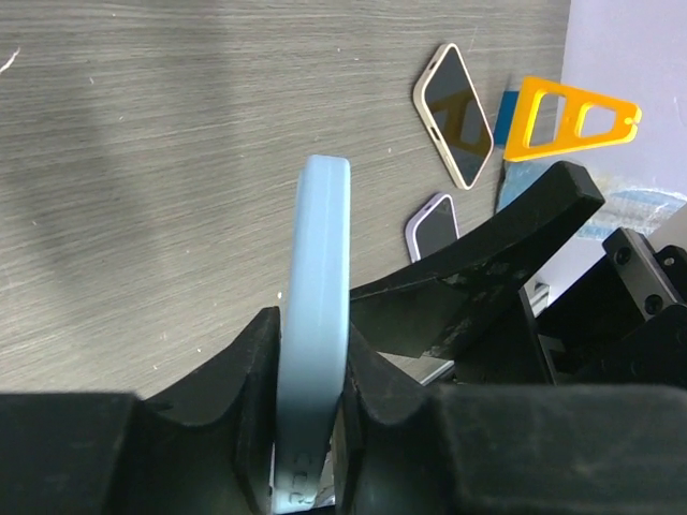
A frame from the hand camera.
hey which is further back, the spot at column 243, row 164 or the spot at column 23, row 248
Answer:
The spot at column 243, row 164
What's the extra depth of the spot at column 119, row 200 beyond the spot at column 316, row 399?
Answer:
18.7 centimetres
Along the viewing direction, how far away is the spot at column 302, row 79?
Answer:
35.2 centimetres
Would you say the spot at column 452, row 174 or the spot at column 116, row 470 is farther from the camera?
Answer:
The spot at column 452, row 174
